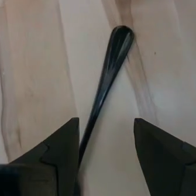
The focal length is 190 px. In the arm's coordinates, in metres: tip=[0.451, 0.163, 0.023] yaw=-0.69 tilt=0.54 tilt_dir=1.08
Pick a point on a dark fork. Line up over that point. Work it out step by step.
Dark fork: at (111, 68)
Going straight down, the gripper lands at: (108, 125)
Offset right in the picture ≈ 0.002 m
Offset up in the picture ≈ 0.041 m
Picture right, in the arm's axes = (cos(yaw), sin(yaw)) = (cos(-0.69), sin(-0.69)) = (0.771, -0.637)
Picture up, in the arm's axes = (-sin(yaw), cos(yaw)) = (0.637, 0.771)
Move = offset right * picture right + offset up * picture up = 0.002 * (0.771, -0.637) + 0.041 * (0.637, 0.771) = (0.028, 0.030) m
New position = tip + move = (0.451, 0.163) + (0.028, 0.030) = (0.479, 0.193) m
Distance to move = sqrt(0.028^2 + 0.030^2) = 0.041 m
Lined up before the move (within 0.02 m)? 0.041 >= 0.02, so no
